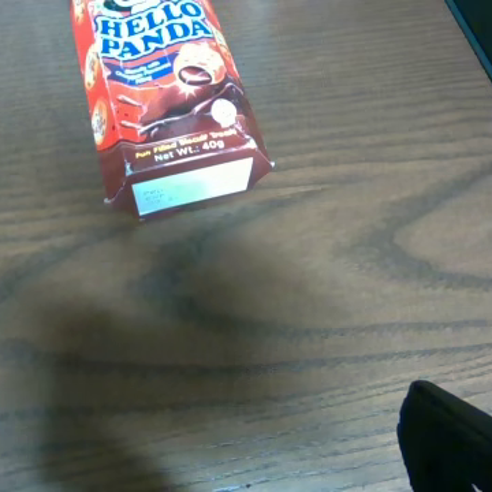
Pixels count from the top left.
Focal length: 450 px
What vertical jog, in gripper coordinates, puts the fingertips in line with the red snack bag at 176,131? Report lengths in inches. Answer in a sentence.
The gripper's vertical error to the red snack bag at 176,131, expressed in its own frame, is 1.2in up.
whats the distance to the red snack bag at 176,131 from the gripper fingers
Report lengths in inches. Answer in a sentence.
The separation between the fingertips and the red snack bag at 176,131 measures 5.0in.
